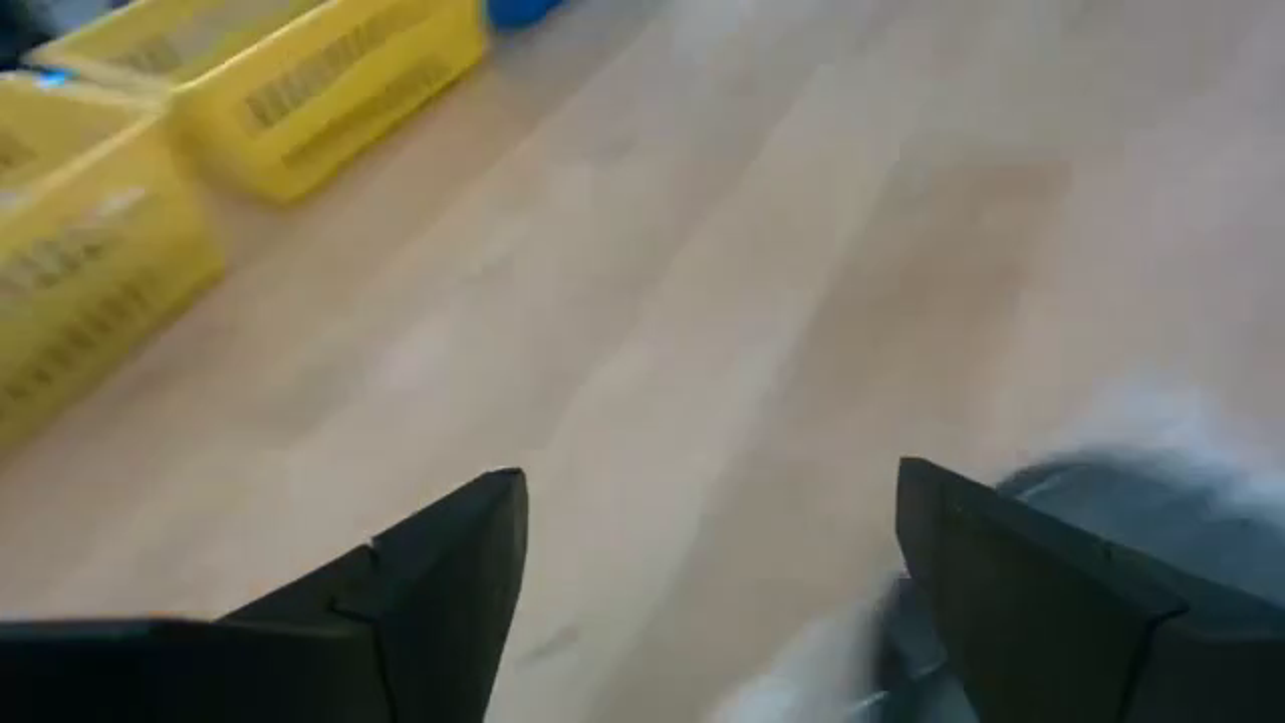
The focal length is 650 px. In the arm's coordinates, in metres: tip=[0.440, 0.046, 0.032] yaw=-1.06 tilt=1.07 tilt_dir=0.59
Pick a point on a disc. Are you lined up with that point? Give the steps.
Disc: at (1145, 501)
Spot straight below the gripper: (720, 578)
Gap right in the image ≈ 0.087 m
Gap up in the image ≈ 0.008 m
Image right, in the arm's axes = (cos(yaw), sin(yaw)) = (cos(-1.06), sin(-1.06)) = (0.489, -0.872)
Image up, in the arm's axes = (-sin(yaw), cos(yaw)) = (0.872, 0.489)
Move = gap right * image right + gap up * image up = 0.087 * (0.489, -0.872) + 0.008 * (0.872, 0.489) = (0.050, -0.072) m
Goal = tip + move = (0.440, 0.046) + (0.050, -0.072) = (0.490, -0.026) m
Length of the move = sqrt(0.050^2 + (-0.072)^2) = 0.088 m
Lined up (within 0.02 m)? 0.088 >= 0.02, so no
